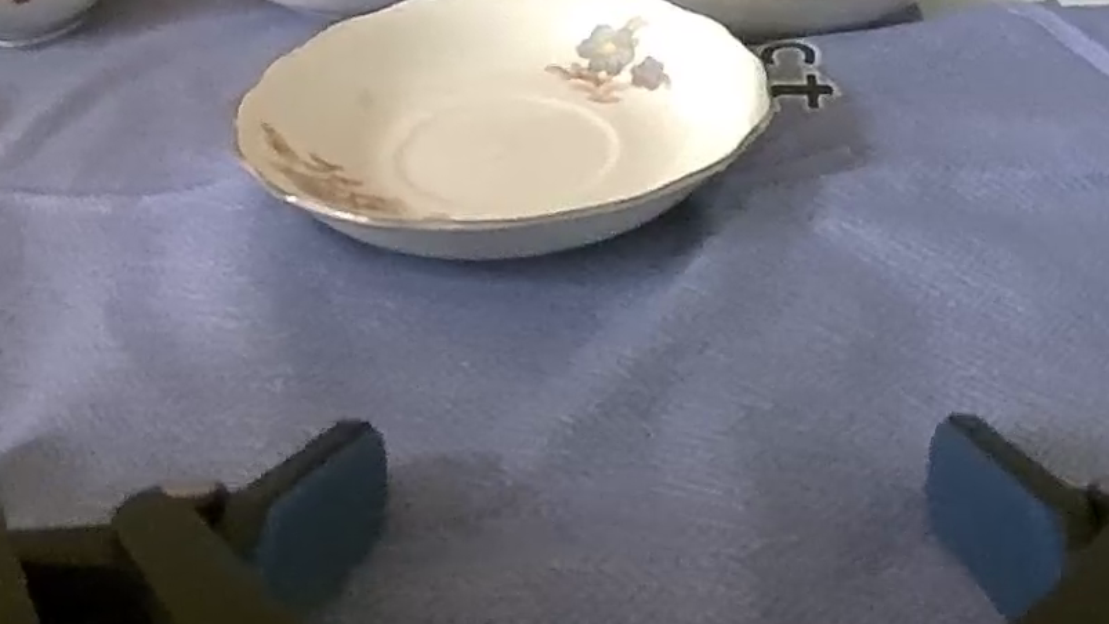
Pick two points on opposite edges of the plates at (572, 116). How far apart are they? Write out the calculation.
Real size ≈ 11.8 cm
Edge pixels: (235, 143), (773, 100)
Size in pixels = √((773 - 235)² + (143 - 100)²) = 540 px
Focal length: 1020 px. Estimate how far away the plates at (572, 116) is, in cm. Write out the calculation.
Distance = focal length × real size / size in pixels = 1020 × 11.8 / 540 = 22.3 cm
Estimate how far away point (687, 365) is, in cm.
18.2
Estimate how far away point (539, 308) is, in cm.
19.6
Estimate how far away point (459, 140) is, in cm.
24.1
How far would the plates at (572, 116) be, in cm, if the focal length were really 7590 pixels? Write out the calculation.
Distance = focal length × real size / size in pixels = 7590 × 11.8 / 540 = 165.9 cm
